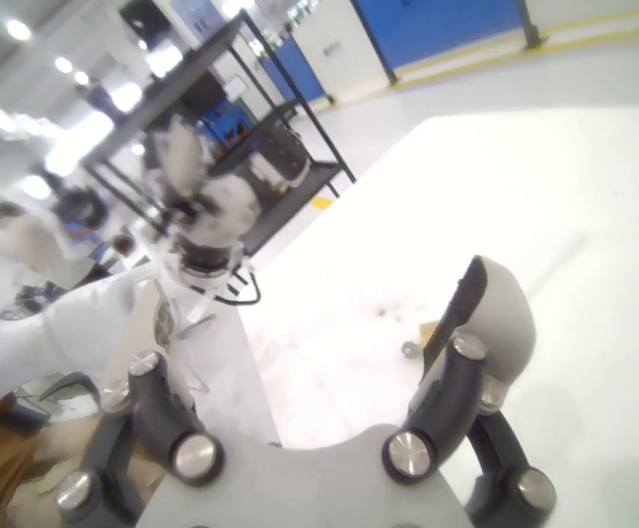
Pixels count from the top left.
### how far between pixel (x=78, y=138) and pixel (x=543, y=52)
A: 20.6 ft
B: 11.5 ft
A

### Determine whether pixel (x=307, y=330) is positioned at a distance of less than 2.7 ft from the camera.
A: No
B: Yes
B

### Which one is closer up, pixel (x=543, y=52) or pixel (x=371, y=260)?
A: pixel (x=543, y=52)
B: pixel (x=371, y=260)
B

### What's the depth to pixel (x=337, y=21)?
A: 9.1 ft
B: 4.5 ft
A

